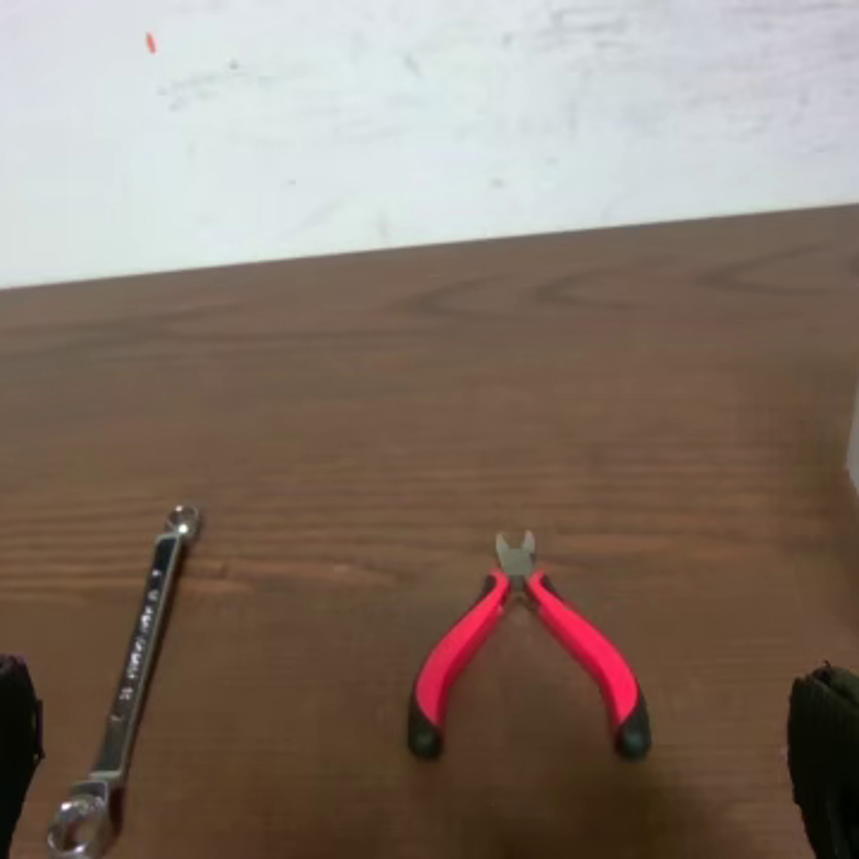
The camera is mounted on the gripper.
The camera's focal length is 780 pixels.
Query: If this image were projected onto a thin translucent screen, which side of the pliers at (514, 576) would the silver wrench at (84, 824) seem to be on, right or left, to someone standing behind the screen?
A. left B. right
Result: B
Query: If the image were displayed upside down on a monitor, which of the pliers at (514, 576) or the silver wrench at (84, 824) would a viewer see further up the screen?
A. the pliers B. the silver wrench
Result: B
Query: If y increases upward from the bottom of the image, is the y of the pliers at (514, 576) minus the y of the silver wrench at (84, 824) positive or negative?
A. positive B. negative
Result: A
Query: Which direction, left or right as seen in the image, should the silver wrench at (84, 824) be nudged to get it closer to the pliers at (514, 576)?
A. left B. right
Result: B
